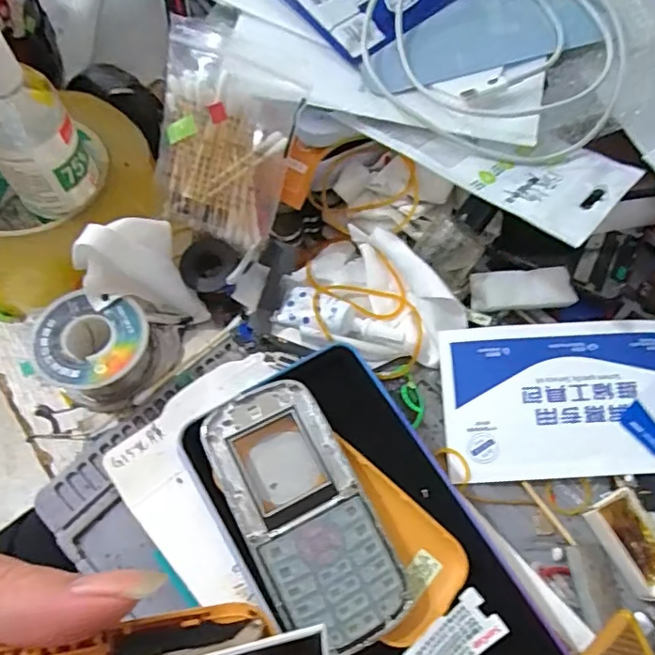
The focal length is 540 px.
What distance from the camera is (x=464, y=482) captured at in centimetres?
26.0

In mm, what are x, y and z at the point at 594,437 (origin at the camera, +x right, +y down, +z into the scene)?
(136, 56, 260)

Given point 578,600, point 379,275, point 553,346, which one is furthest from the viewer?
point 379,275

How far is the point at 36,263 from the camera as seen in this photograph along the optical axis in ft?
0.989

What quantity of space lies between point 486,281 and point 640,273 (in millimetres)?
96

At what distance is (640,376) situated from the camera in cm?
26.7

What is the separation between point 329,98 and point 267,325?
4.75 inches

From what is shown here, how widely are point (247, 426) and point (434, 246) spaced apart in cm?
13.8

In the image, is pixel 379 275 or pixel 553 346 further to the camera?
pixel 379 275

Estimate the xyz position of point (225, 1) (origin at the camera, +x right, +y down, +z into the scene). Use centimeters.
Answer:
(-5.4, -17.7, 32.9)

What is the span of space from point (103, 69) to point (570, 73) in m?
0.290

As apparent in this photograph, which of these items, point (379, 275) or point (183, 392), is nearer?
point (183, 392)

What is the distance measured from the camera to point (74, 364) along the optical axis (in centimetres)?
26.9

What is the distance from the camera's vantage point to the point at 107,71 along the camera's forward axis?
15.27 inches

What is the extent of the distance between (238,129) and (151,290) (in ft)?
0.299

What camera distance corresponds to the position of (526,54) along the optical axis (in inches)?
12.16

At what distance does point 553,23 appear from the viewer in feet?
1.064

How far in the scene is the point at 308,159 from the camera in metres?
0.315

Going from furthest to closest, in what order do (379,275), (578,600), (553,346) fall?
(379,275), (553,346), (578,600)

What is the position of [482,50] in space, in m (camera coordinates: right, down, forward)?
(0.087, -0.152, 0.312)

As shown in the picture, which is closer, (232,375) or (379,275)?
(232,375)

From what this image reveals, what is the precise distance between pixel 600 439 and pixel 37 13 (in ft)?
1.309

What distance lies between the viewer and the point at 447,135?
28.9 cm
